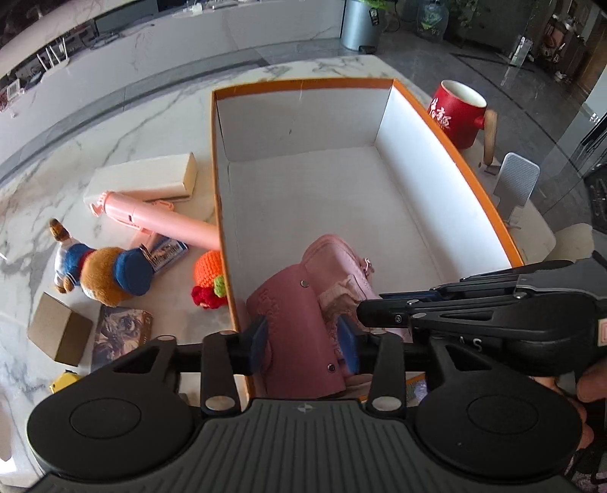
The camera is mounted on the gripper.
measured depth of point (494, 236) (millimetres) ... 208
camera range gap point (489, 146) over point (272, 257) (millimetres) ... 44
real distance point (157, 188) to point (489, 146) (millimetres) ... 446
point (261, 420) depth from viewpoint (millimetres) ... 53
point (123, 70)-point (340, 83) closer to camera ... point (340, 83)
